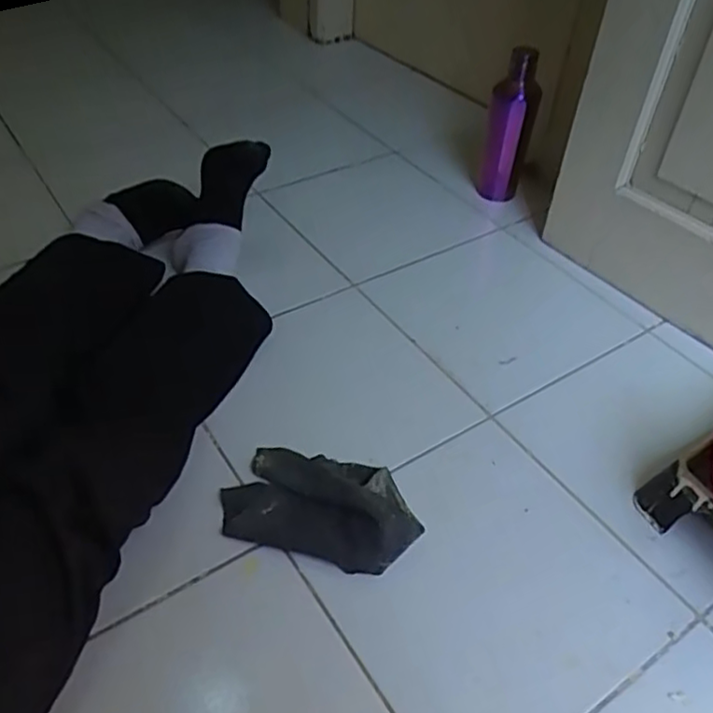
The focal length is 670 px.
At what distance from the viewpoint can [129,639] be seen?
23.84 inches

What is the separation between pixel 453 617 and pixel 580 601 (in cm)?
12.6

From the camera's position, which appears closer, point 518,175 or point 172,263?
point 172,263

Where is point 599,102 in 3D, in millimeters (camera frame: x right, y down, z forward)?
(319, -333, 882)

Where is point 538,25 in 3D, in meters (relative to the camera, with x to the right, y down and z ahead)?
(0.257, -0.466, 0.948)

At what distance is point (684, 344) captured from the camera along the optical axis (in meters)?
0.91

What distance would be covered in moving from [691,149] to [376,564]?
63.3 centimetres

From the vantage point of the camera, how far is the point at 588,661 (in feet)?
2.01

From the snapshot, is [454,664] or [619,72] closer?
[454,664]

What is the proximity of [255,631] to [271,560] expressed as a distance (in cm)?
7.1

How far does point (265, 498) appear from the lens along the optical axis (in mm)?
702

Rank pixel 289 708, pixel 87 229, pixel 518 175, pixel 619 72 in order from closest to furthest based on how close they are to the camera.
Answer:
pixel 289 708 < pixel 619 72 < pixel 87 229 < pixel 518 175

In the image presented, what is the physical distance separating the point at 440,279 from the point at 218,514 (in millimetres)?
501

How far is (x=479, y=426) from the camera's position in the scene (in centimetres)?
80.0

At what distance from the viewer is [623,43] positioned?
0.83 metres

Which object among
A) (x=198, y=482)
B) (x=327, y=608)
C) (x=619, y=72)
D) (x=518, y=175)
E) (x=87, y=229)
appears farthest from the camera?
(x=518, y=175)

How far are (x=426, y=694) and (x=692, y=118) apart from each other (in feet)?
2.37

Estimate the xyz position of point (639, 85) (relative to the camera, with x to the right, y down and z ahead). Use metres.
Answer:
(0.356, -0.341, 0.847)

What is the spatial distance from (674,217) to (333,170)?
0.62m

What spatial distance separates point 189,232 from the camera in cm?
93.5

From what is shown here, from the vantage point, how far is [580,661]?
0.61 metres

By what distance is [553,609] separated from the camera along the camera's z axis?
642mm

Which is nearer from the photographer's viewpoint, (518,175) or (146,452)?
(146,452)
